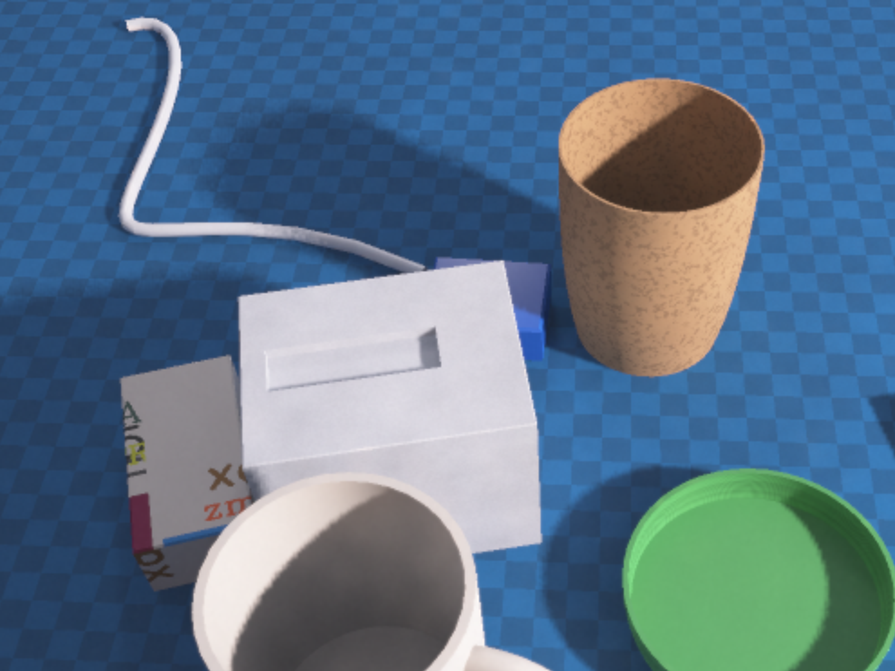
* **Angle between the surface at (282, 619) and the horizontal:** 90°
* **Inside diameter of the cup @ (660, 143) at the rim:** 0.071 m
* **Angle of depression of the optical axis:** 49°
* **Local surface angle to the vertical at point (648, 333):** 5°
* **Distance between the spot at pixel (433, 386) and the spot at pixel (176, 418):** 0.113 m
